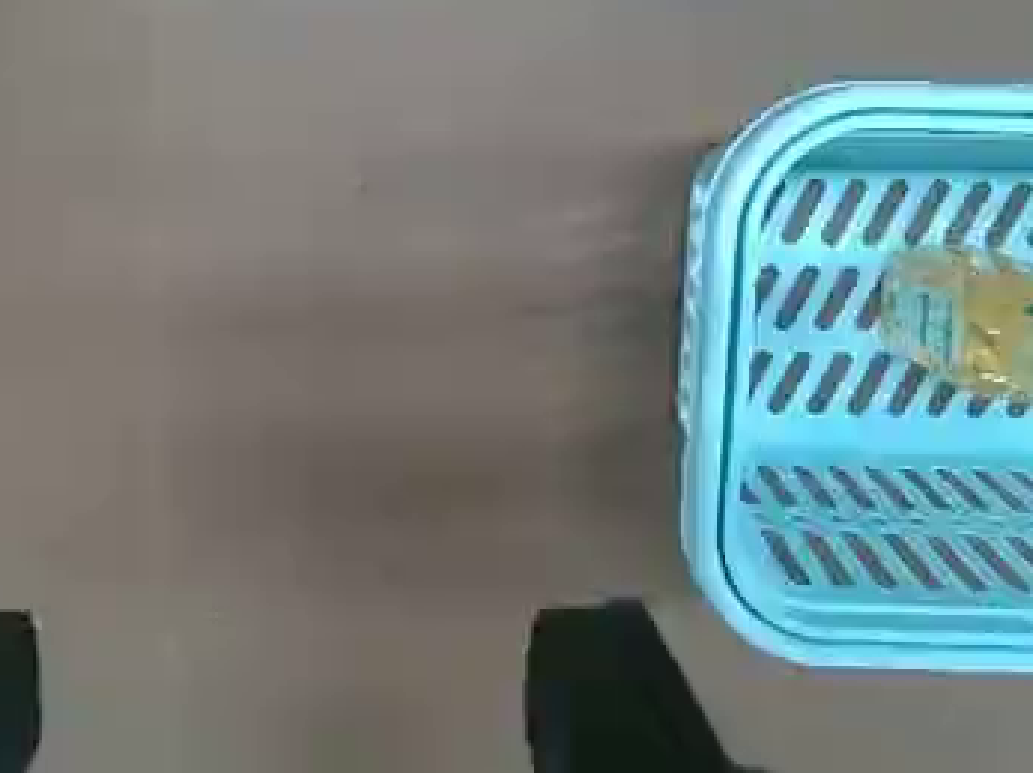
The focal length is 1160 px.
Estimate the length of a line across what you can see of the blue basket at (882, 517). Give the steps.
Actual size: about 23.1 cm
Edge pixels: (992, 670), (999, 88)
Apparent size = sqrt((999 - 992)^2 + (670 - 88)^2) = 582 px
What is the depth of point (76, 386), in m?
0.643
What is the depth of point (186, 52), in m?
0.610
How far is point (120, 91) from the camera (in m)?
0.614
